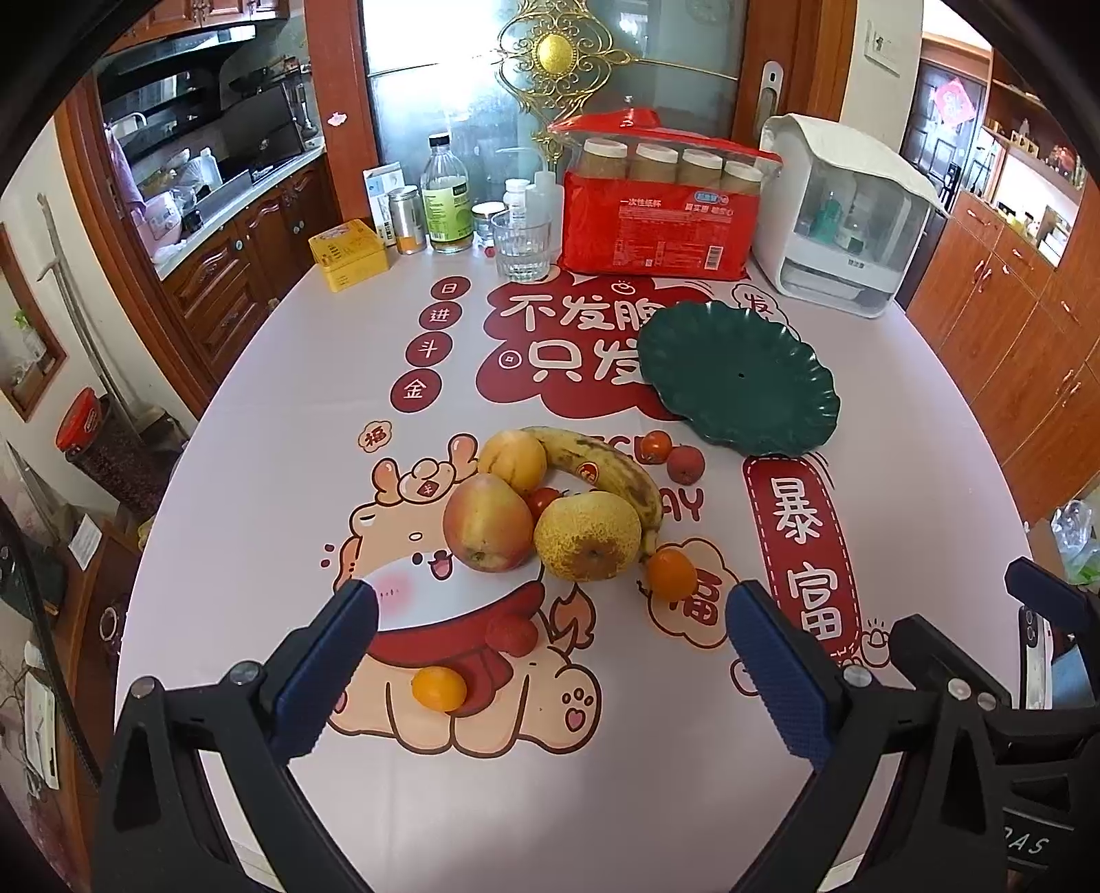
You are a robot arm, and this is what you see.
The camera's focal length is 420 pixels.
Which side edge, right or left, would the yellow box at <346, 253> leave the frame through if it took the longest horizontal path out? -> right
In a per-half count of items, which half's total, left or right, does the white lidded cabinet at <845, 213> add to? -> right
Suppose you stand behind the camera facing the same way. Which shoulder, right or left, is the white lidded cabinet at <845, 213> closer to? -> right
